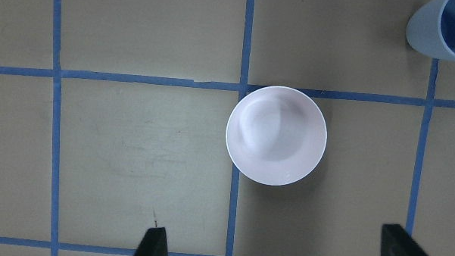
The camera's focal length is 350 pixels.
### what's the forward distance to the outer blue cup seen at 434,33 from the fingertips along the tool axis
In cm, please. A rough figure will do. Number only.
20

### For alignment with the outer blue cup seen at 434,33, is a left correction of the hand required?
No.

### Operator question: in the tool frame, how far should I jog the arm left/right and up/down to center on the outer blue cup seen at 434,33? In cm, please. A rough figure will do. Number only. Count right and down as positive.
(18, -11)

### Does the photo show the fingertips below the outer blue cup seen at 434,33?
Yes.

